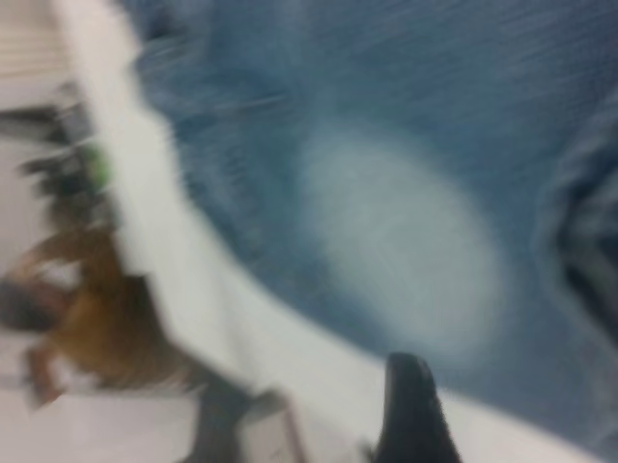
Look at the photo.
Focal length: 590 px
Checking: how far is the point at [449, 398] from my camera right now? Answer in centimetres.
30.2 centimetres

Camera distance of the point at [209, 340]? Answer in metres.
0.678 metres

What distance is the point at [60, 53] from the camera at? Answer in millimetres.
974 millimetres

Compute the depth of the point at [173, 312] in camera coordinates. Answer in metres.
0.780 metres

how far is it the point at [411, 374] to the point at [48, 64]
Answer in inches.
39.8 inches

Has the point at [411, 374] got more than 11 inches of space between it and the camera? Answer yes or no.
no

